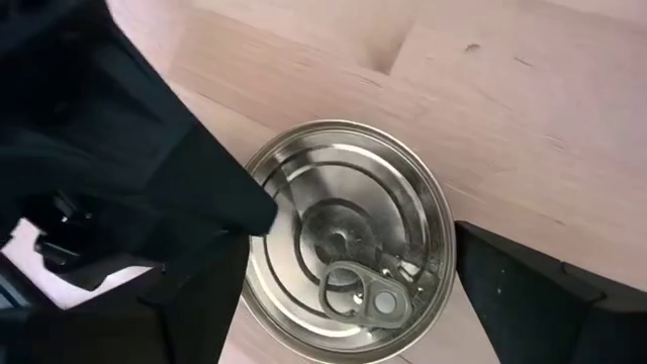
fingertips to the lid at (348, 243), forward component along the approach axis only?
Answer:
0.5 inches
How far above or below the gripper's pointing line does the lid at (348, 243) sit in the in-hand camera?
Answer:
down 0.4 inches
